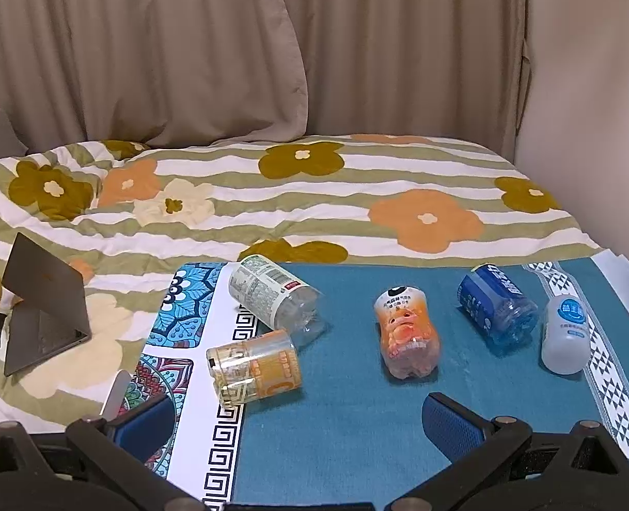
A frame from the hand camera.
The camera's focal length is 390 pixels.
[request] How far is the spot at pixel (x=316, y=216) from where the picture was taken?
Options: 50.4 centimeters | 348.2 centimeters | 96.0 centimeters | 182.9 centimeters
[reply] 96.0 centimeters
[request] which of the spot at pixel (x=388, y=417) and the spot at pixel (x=83, y=370) does the camera see from farther away
Options: the spot at pixel (x=388, y=417) | the spot at pixel (x=83, y=370)
[reply] the spot at pixel (x=83, y=370)
[request] Camera-to-spot at pixel (x=54, y=106) range?
Options: 59.2 centimeters | 40.7 centimeters | 85.9 centimeters | 124.7 centimeters
[reply] 124.7 centimeters
[request] Tell me the distance between the spot at pixel (x=316, y=216) and the spot at pixel (x=280, y=137).
Options: 122.5 centimeters | 79.8 centimeters | 52.1 centimeters | 187.8 centimeters
[reply] 52.1 centimeters
[request] Compute the norm of the vector from the spot at pixel (x=83, y=370) to the spot at pixel (x=493, y=453).
Options: 12.3 centimeters | 39.6 centimeters | 71.1 centimeters | 22.0 centimeters
[reply] 71.1 centimeters
[request] From where the camera sits, does the spot at pixel (x=363, y=65) lie nearer than the spot at pixel (x=493, y=453)?
Options: Yes | No
[reply] No
[request] Depth estimate for the spot at pixel (x=280, y=137), please.
Options: 134.4 centimeters | 21.2 centimeters | 39.2 centimeters | 72.6 centimeters
[reply] 134.4 centimeters
